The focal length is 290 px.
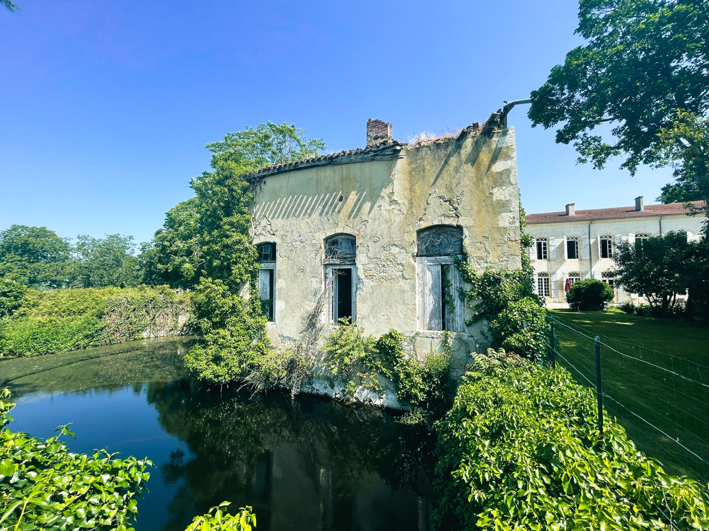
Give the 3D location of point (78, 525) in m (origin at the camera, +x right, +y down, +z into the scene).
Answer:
(-1.66, 1.57, 1.74)

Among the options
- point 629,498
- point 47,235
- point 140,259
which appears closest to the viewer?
point 629,498

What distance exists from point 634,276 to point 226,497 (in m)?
19.2

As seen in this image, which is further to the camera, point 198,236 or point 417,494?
point 198,236

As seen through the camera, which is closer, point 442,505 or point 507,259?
point 442,505

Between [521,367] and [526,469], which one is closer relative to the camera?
[526,469]

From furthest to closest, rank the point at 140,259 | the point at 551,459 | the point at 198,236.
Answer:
the point at 140,259, the point at 198,236, the point at 551,459

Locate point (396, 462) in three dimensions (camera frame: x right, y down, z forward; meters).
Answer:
(0.78, 3.72, 5.46)

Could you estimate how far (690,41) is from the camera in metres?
11.3

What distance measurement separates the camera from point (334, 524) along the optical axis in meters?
4.24

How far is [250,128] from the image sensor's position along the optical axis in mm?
23625

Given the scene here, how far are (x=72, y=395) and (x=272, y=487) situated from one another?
7.48 m

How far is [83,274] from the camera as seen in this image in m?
35.9

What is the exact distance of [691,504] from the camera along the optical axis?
1757mm

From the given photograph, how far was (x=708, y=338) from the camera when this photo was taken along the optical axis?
32.7 feet

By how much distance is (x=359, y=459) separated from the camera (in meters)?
5.61

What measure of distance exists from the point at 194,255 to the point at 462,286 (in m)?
16.6

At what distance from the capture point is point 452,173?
275 inches

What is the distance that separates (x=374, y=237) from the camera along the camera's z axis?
7.72m

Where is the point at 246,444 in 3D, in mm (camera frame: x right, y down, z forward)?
(-2328, 3858, 6211)

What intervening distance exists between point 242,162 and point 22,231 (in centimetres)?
4501

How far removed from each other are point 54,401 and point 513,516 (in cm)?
1119

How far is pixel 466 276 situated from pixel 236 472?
6.10 meters
